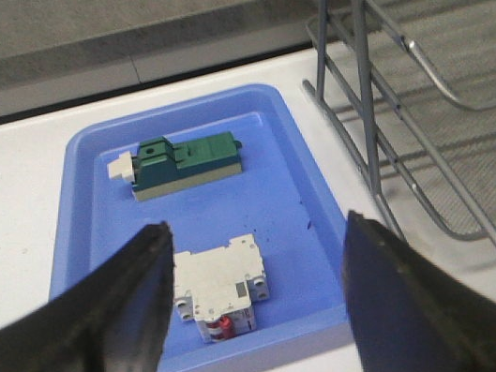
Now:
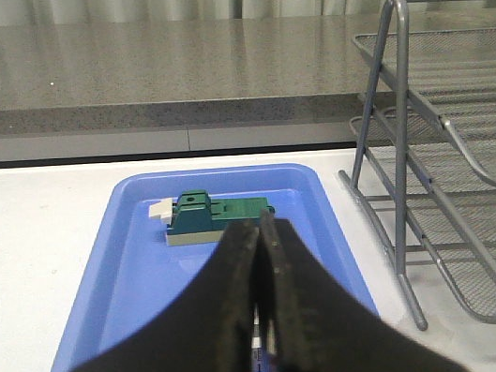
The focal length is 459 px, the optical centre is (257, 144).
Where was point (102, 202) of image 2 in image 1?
[58, 162]
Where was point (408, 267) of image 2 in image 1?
[382, 183]
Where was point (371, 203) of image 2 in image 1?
[339, 116]
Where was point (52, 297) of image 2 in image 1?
[29, 281]
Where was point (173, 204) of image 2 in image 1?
[133, 158]
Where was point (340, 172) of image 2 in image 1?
[304, 83]
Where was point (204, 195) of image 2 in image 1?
[164, 143]
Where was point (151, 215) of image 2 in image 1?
[111, 175]
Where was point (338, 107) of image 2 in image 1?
[292, 6]
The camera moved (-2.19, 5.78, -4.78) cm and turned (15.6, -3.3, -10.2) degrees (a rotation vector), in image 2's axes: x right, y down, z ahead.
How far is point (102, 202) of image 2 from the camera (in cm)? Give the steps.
Same point in image 1: (58, 162)
Lens distortion: small
Corrected for the turn = (58, 162) rotated by (-15.6, 3.3, 10.2) degrees = (71, 254)
Disparity in y = 254 − 202 = 52 px
Pixels from centre = 254 − 144 = 110 px
Depth = (focal length × move down − pixels from centre × move ahead) / disparity = (459 × 5.78 − 110 × (-4.78)) / 52 = (2653.02 − (-525.8)) / 52 = 3178.82 / 52 = 61.1 cm
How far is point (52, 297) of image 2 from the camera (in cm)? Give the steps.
Same point in image 1: (29, 281)
Lens distortion: small
Corrected for the turn = (29, 281) rotated by (-15.6, 3.3, 10.2) degrees = (3, 379)
Disparity in y = 379 − 297 = 82 px
Pixels from centre = 379 − 144 = 235 px
Depth = (focal length × move down − pixels from centre × move ahead) / disparity = (459 × 5.78 − 235 × (-4.78)) / 82 = (2653.02 − (-1123.3)) / 82 = 3776.32 / 82 = 46.1 cm
